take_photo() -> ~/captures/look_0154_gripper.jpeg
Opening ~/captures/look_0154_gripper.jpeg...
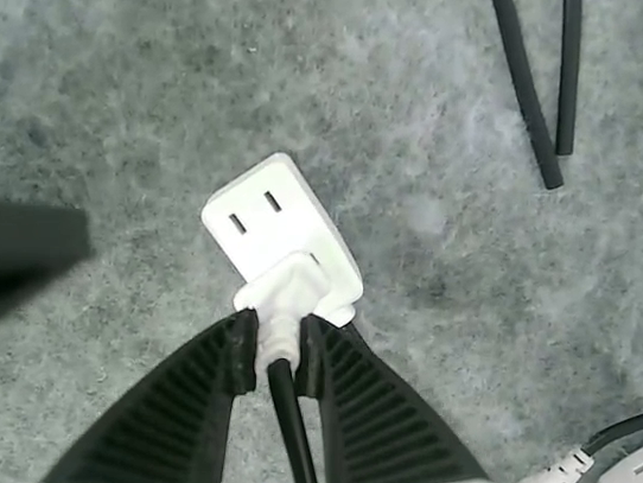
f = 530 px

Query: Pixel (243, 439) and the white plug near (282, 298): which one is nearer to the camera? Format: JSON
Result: {"estimate": "white plug near (282, 298)"}
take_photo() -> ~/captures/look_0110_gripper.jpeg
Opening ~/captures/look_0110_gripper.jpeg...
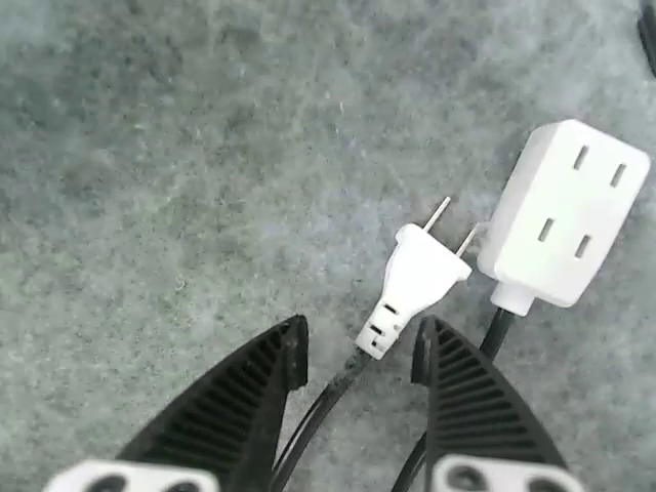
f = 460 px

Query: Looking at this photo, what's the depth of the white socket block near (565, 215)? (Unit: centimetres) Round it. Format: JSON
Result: {"estimate_cm": 14}
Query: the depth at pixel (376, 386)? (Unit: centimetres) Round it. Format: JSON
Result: {"estimate_cm": 16}
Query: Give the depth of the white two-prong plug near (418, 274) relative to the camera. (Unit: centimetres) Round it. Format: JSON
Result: {"estimate_cm": 14}
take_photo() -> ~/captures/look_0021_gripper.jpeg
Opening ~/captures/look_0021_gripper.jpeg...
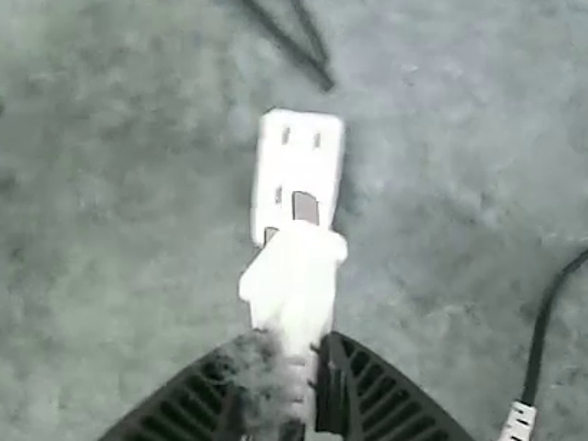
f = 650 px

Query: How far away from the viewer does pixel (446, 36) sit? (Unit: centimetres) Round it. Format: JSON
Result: {"estimate_cm": 27}
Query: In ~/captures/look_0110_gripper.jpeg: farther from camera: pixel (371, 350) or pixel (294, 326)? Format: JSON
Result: {"estimate": "pixel (371, 350)"}
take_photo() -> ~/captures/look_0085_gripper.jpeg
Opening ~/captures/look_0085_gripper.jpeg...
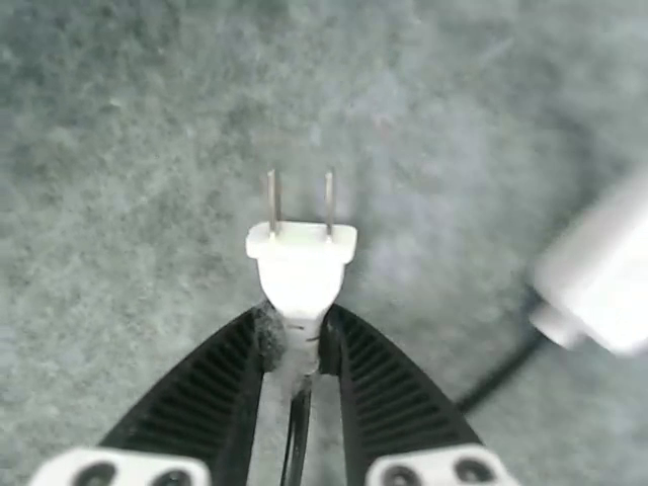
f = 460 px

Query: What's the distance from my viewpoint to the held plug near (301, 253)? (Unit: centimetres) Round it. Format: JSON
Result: {"estimate_cm": 10}
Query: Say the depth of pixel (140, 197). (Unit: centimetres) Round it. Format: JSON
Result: {"estimate_cm": 11}
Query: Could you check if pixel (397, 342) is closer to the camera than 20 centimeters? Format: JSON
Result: {"estimate": true}
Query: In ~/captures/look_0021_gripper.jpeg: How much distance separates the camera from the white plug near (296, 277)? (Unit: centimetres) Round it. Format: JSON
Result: {"estimate_cm": 14}
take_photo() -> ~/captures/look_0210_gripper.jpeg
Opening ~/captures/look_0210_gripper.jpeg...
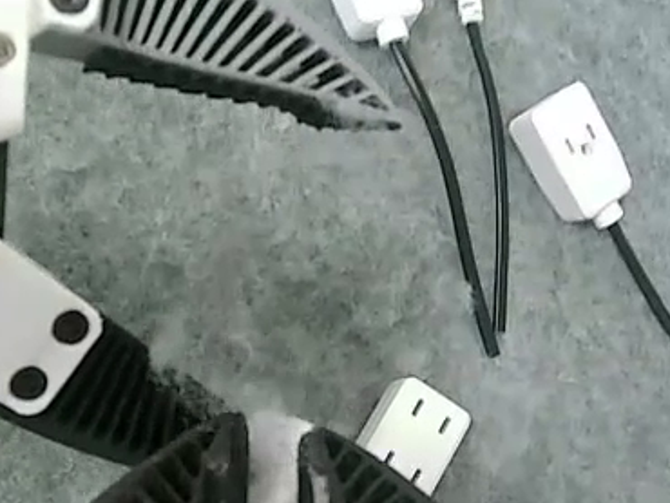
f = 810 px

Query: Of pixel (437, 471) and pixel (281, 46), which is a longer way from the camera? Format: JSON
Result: {"estimate": "pixel (437, 471)"}
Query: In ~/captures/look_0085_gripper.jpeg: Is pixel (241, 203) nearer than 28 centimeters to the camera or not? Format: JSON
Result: {"estimate": true}
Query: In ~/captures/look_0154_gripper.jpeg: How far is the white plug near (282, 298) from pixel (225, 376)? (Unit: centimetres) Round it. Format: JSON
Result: {"estimate_cm": 4}
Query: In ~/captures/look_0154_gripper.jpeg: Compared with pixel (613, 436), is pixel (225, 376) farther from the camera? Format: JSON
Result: {"estimate": false}
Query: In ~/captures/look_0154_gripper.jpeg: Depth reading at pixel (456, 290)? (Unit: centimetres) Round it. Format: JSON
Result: {"estimate_cm": 18}
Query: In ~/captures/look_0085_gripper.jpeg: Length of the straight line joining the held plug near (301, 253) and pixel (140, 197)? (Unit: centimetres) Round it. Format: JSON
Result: {"estimate_cm": 4}
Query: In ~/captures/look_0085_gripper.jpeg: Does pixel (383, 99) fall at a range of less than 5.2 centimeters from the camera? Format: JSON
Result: {"estimate": false}
